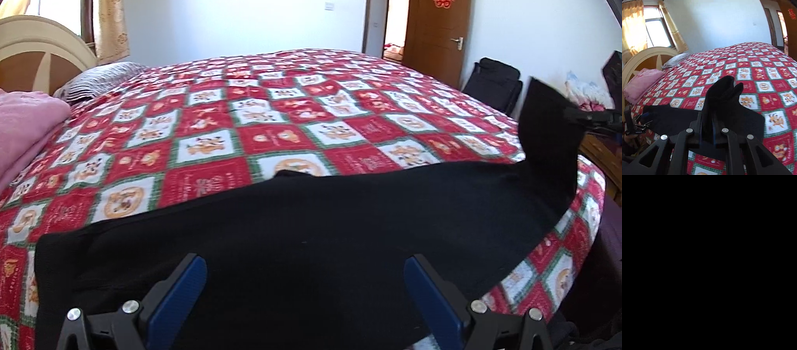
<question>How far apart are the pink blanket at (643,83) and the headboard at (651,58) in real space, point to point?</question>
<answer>72.4 cm</answer>
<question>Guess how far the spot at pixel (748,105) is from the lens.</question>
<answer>27.3 cm</answer>
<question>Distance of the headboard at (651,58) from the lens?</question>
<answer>114.1 cm</answer>
